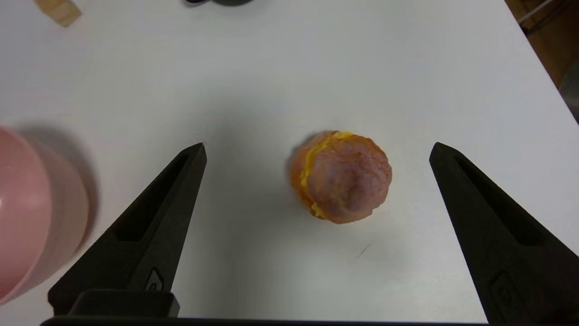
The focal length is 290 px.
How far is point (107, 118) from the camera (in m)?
0.308
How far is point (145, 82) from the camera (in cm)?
30.9
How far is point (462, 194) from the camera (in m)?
0.094
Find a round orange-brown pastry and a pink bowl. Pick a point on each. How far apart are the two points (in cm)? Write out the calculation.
Round orange-brown pastry: at (340, 169), depth ≈ 20.7 cm
Pink bowl: at (49, 237), depth ≈ 21.8 cm
Gap across the image ≈ 22.2 cm
Depth gap = 21.8 − 20.7 = 1.1 cm
Straight-line distance = √(gap across the image² + depth gap²) = √(22.2² + 1.1²) = 22.2 cm
